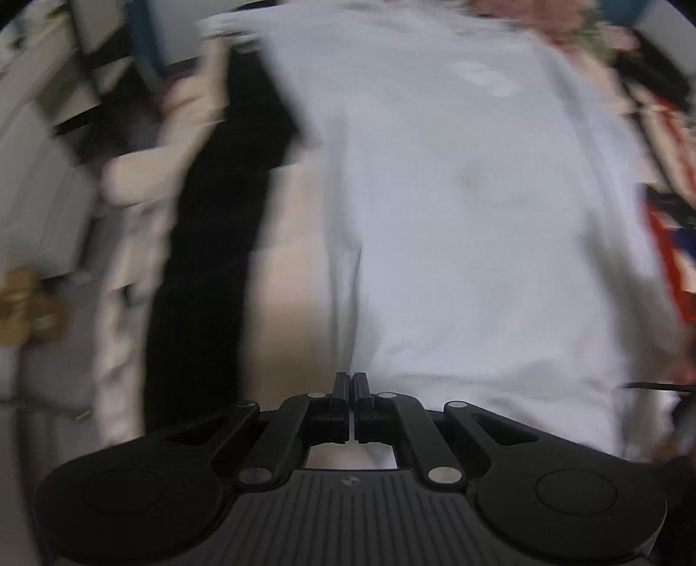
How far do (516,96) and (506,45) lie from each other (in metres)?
0.195

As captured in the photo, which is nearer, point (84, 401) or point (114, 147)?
point (84, 401)

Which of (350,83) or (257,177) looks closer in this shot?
(257,177)

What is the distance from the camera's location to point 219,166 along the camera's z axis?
0.919ft

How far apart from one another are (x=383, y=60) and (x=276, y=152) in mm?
233

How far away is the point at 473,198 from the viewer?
0.291 m

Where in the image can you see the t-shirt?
(457, 218)

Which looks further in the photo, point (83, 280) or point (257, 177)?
point (83, 280)

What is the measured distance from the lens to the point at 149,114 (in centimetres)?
121.1

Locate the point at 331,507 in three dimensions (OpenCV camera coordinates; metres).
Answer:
(-0.003, 0.038, 0.053)

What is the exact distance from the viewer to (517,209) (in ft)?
0.956

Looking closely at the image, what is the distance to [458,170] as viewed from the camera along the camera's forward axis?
0.990 ft

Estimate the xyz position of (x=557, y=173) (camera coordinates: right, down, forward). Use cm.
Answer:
(25.5, -16.1, 31.5)

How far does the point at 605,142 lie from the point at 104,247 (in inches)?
59.88

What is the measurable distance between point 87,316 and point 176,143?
105.2cm

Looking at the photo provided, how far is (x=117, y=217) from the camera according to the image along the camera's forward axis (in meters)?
1.044

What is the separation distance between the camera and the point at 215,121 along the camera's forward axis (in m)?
0.302

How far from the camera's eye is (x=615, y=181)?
0.314m
